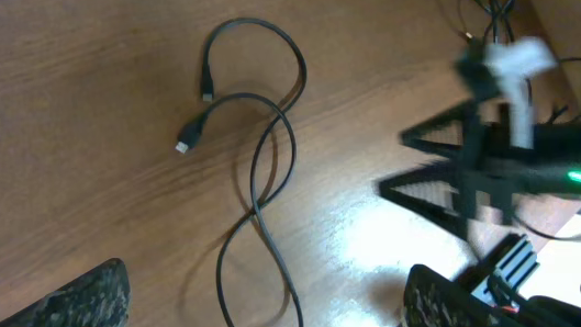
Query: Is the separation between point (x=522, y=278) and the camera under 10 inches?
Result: nope
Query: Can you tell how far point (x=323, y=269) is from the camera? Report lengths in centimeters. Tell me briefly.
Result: The camera sees point (x=323, y=269) at a depth of 46.4 centimeters.
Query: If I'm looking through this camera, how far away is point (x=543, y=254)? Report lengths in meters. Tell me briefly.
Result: Measured from the camera, point (x=543, y=254) is 0.654 meters away.
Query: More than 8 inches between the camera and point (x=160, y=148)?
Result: yep
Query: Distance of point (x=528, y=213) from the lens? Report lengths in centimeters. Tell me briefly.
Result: Looking through the camera, point (x=528, y=213) is about 65.5 centimeters away.
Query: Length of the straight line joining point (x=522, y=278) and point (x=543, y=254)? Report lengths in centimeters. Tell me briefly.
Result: Taking depth into account, point (x=522, y=278) and point (x=543, y=254) are 10.3 centimeters apart.
